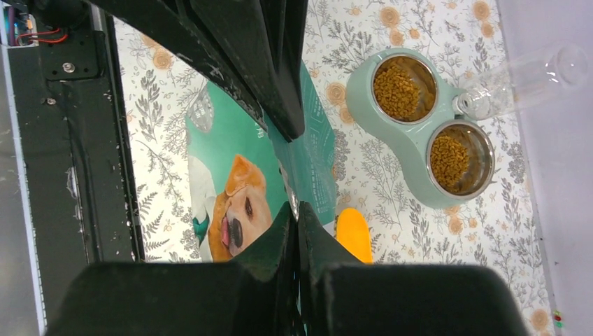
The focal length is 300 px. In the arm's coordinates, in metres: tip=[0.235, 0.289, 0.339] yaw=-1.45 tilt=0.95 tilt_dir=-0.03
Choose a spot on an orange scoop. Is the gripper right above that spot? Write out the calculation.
Orange scoop: at (352, 234)
Spot straight below the gripper: (257, 195)
Offset right in the picture ≈ 0.144 m
Offset up in the picture ≈ -0.059 m
Picture right, in the arm's axes = (cos(yaw), sin(yaw)) = (cos(-1.45), sin(-1.45)) = (0.121, -0.993)
Picture up, in the arm's axes = (-sin(yaw), cos(yaw)) = (0.993, 0.121)
Move = offset right * picture right + offset up * picture up = 0.144 * (0.121, -0.993) + (-0.059) * (0.993, 0.121) = (-0.041, -0.150) m
New position = tip + move = (0.235, 0.289) + (-0.041, -0.150) = (0.194, 0.139) m
Distance to move = sqrt((-0.041)^2 + (-0.150)^2) = 0.156 m
Lined up (within 0.02 m)? 0.156 >= 0.02, so no
